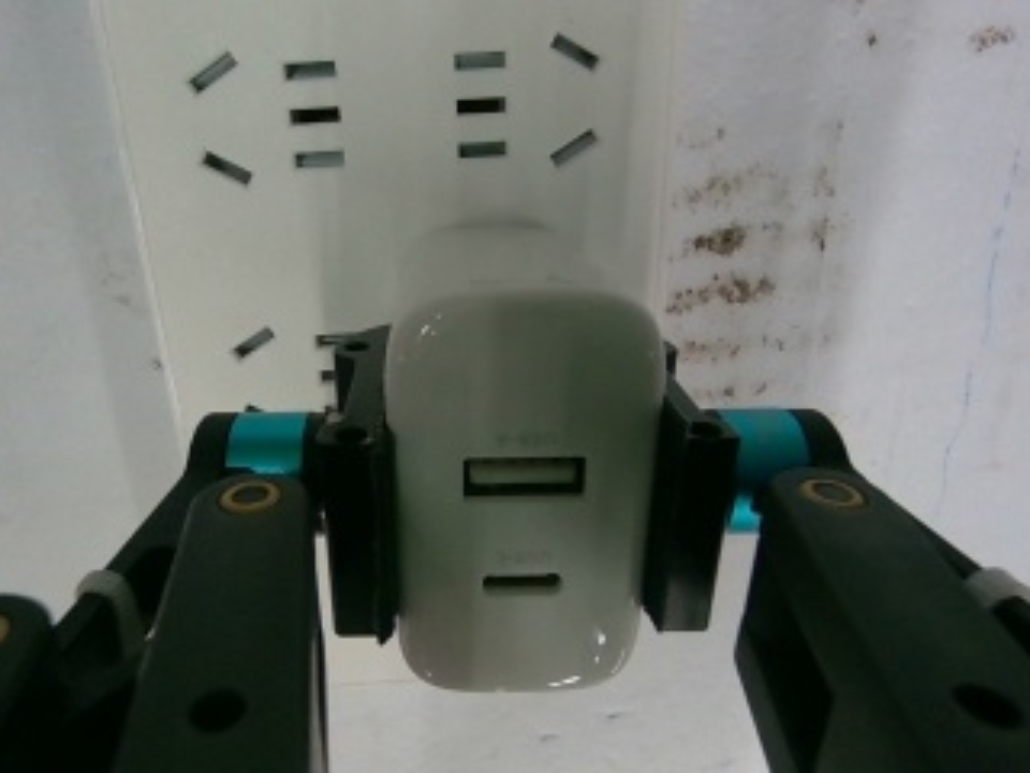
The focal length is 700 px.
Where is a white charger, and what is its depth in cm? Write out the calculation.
Location: (523, 372)
Edge pixels: (397, 457), (651, 457)
Size in the image = 651 - 397 = 254 px
Physical size: about 3.0 cm
Depth = focal length * physical size / size in the image = 700 * 3.0 / 254 = 8.3 cm
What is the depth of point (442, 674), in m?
0.092
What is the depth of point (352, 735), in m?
0.190
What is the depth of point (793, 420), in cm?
8.9
